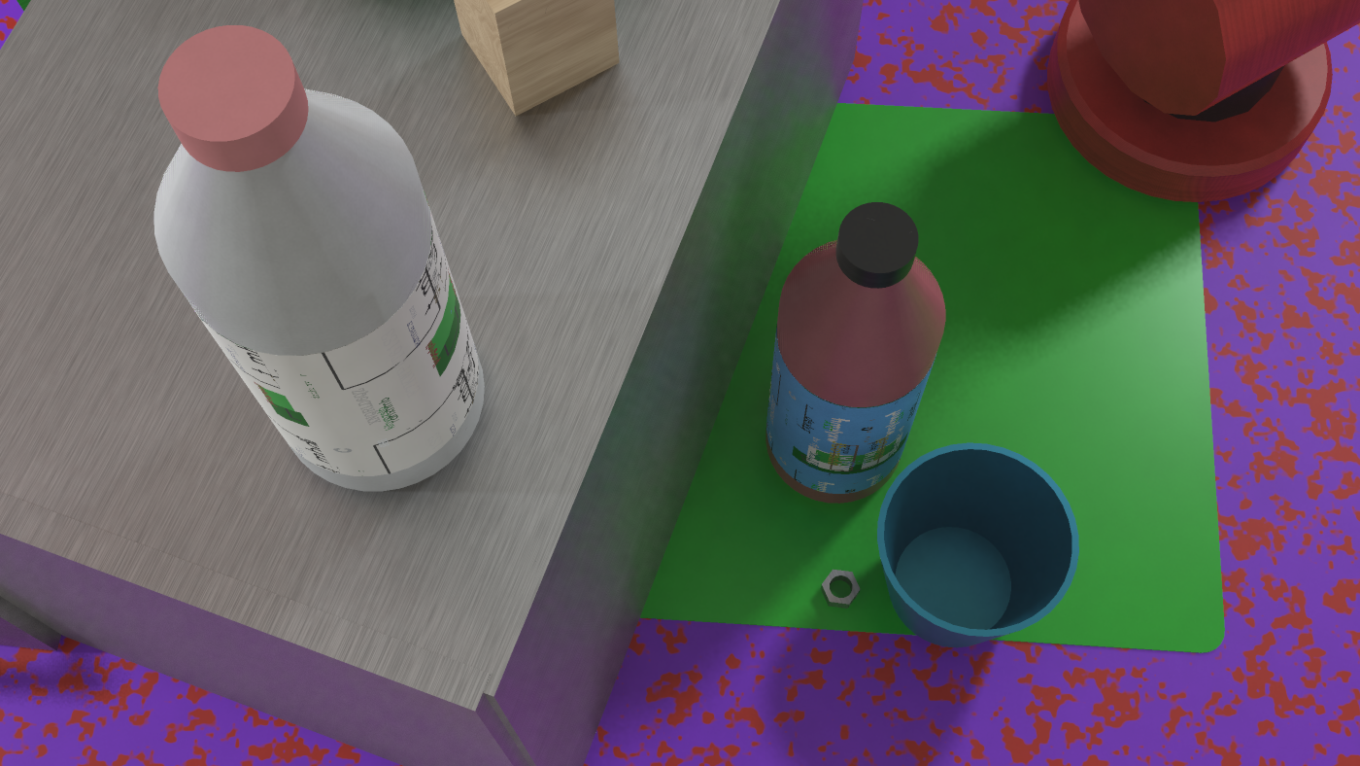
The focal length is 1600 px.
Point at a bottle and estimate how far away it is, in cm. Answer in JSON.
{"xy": [852, 357], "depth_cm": 63.7}
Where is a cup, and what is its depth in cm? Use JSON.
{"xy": [975, 544], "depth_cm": 77.3}
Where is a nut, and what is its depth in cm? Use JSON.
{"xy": [847, 579], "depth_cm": 76.6}
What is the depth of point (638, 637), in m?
0.763
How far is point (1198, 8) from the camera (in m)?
0.716
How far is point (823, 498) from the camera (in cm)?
78.1
